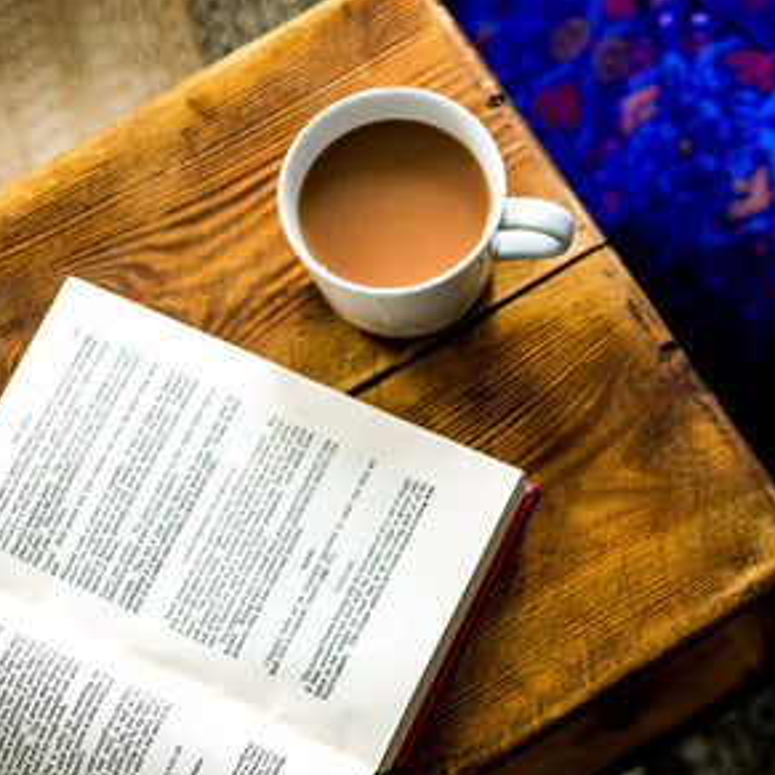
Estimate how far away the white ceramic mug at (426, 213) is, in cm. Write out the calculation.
Edge pixels: (301, 264), (495, 141)
Physical size ≈ 12.8 cm
Size in the image = √((495 - 301)² + (264 - 141)²) = 230 px
Focal length ≈ 1040 px
Depth = focal length · physical size / size in the image = 1040 · 12.8 / 230 = 57.9 cm
